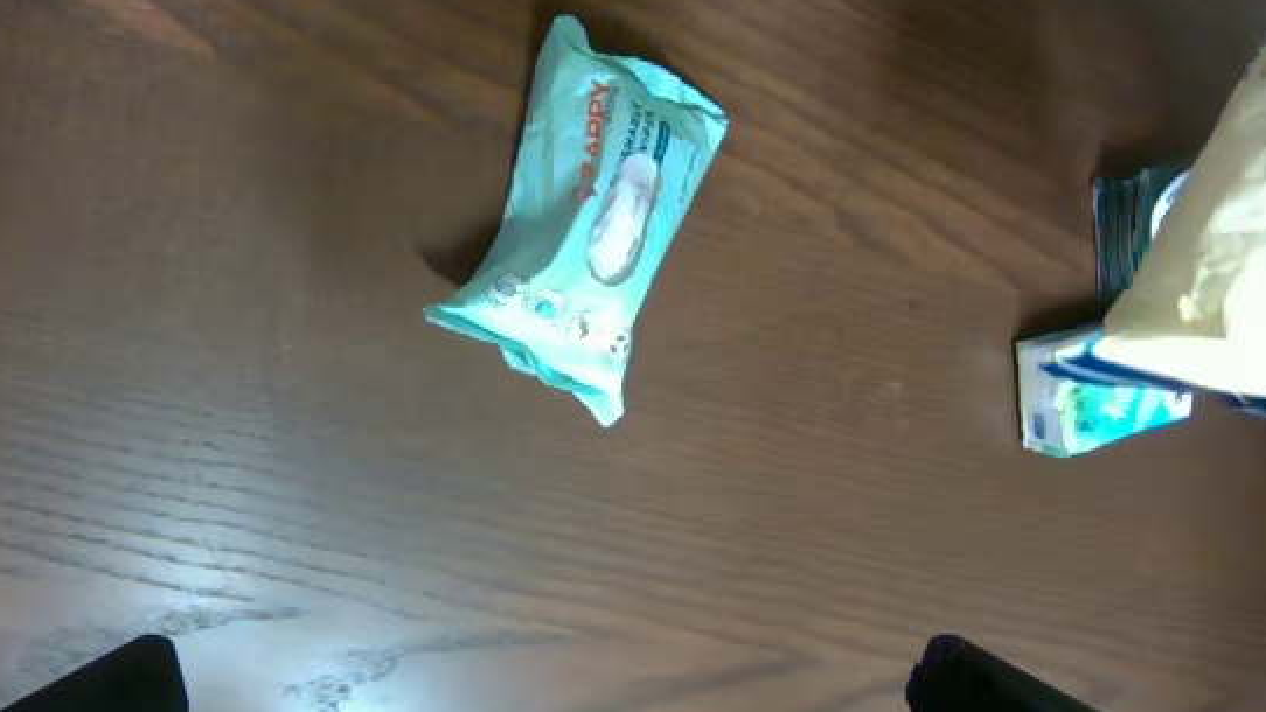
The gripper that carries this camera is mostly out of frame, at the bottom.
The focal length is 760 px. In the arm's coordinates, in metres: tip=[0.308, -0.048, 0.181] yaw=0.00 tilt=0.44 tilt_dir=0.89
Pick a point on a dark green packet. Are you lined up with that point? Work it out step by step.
Dark green packet: at (1134, 199)
Spot straight below the gripper: (386, 445)
Error right in the picture: about 0.330 m
Error up in the picture: about 0.102 m
Picture right, in the arm's axes = (cos(yaw), sin(yaw)) = (cos(0.00), sin(0.00)) = (1.000, 0.000)
Picture up, in the arm's axes = (-sin(yaw), cos(yaw)) = (0.000, 1.000)
Move = error right * picture right + error up * picture up = 0.330 * (1.000, 0.000) + 0.102 * (0.000, 1.000) = (0.330, 0.102) m
New position = tip + move = (0.308, -0.048) + (0.330, 0.102) = (0.638, 0.054) m
Distance to move = sqrt(0.330^2 + 0.102^2) = 0.345 m
Lined up (within 0.02 m)? 0.345 >= 0.02, so no
